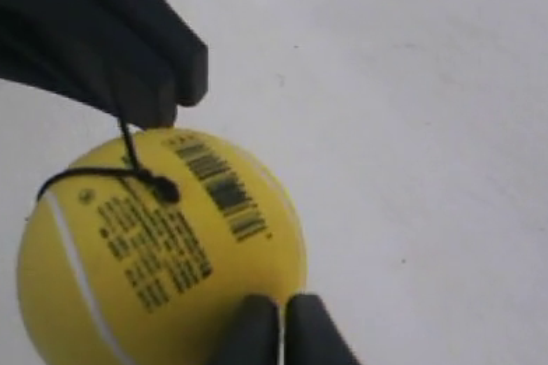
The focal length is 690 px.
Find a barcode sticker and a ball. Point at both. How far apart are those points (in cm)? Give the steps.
Barcode sticker: at (213, 172), depth ≈ 12.2 cm
Ball: at (134, 281), depth ≈ 11.0 cm
Difference in the image plane ≈ 2.0 cm
Depth difference = 12.2 - 11.0 = 1.2 cm
Distance = √(difference in the image plane² + depth difference²) = √(2.0² + 1.2²) = 2.3 cm
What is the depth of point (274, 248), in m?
0.121
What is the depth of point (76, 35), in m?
0.133
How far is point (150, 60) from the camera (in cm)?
13.9
